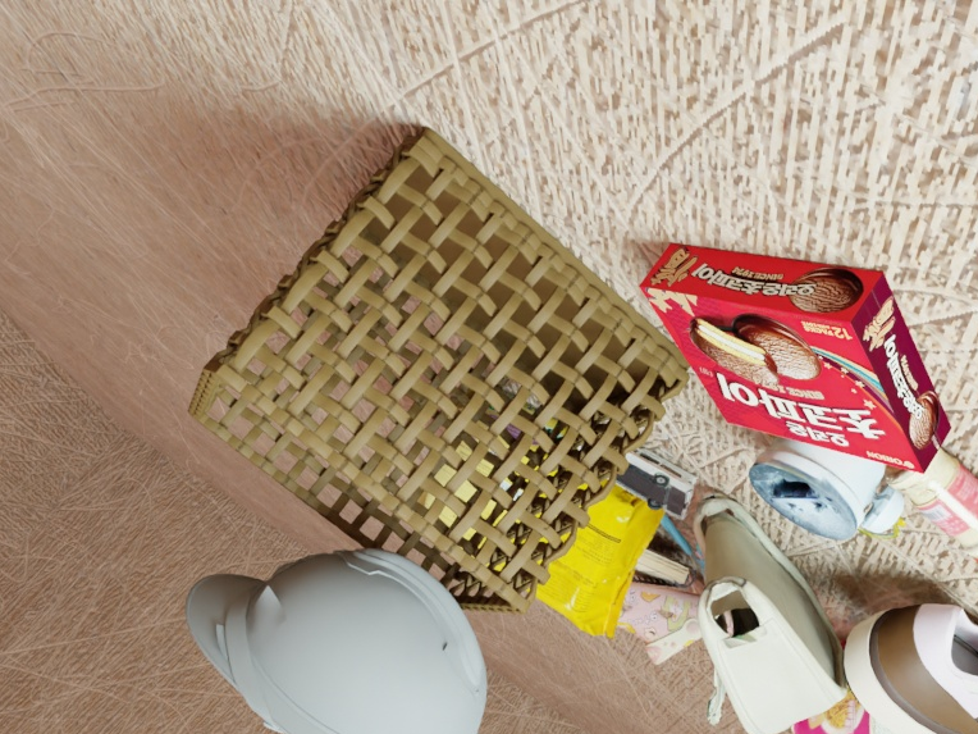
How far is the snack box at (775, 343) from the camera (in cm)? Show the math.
Opposite edges: (650, 306), (931, 380)
Real span ≈ 17.3 cm
Span in the image = sqrt((931 - 650)^2 + (380 - 306)^2) = 291 px
Focal length ≈ 1170 px
Distance from the camera = focal length * real span / span in the image = 1170 * 17.3 / 291 = 69.6 cm
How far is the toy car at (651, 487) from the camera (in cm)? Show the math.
Opposite edges: (625, 457), (693, 496)
Real span ≈ 6.9 cm
Span in the image = sqrt((693 - 625)^2 + (496 - 457)^2) = 78 px
Distance from the camera = focal length * real span / span in the image = 1170 * 6.9 / 78 = 103.5 cm
